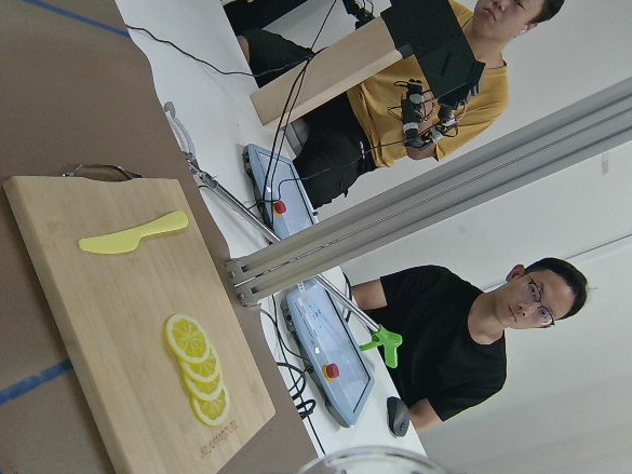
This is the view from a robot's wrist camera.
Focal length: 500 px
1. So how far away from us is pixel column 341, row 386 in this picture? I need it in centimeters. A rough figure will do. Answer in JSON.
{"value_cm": 104}
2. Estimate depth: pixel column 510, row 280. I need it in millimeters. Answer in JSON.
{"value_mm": 1500}
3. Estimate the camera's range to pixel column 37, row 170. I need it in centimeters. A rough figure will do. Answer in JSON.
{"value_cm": 49}
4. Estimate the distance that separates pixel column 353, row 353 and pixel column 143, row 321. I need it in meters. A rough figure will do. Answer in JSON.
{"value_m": 0.73}
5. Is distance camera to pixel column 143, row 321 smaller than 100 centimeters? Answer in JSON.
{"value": true}
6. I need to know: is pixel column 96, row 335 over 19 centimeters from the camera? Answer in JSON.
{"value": true}
